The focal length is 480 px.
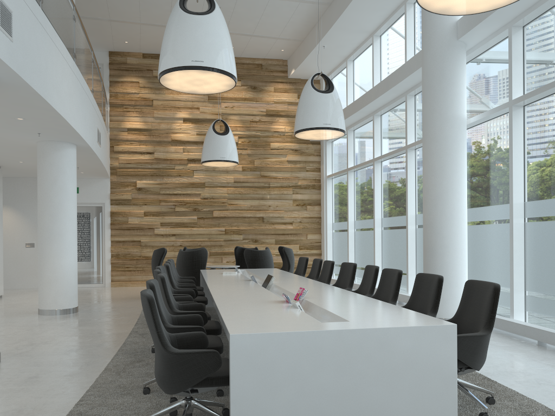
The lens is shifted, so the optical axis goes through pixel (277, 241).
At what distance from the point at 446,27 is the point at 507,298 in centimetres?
413

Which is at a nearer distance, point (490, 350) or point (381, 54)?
point (490, 350)

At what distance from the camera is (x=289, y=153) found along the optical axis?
1441 centimetres

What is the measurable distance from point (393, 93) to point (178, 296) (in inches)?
252

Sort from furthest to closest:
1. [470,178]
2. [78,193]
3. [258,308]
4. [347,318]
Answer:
1. [78,193]
2. [470,178]
3. [258,308]
4. [347,318]

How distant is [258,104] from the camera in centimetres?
1426

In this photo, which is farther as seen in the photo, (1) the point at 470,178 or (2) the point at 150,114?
(2) the point at 150,114

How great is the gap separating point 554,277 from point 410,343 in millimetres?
3952

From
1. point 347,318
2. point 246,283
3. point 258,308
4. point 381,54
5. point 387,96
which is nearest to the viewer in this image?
point 347,318

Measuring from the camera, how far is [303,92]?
8021 millimetres

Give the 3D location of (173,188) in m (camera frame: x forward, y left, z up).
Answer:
(13.91, 3.00, 1.54)

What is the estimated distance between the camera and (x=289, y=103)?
14390 mm

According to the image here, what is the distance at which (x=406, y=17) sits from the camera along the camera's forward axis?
970 centimetres

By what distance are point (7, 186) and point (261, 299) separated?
1154cm

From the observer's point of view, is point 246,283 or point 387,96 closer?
point 246,283

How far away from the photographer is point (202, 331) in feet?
12.6

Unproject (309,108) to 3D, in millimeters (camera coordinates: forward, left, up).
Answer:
(7835, -526, 2173)

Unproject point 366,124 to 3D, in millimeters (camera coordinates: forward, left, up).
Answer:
(12030, -2232, 2916)

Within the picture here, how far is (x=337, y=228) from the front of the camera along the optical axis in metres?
13.9

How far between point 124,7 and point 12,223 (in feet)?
21.6

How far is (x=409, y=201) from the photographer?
31.9ft

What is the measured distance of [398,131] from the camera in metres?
10.4

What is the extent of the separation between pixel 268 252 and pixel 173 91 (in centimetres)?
658
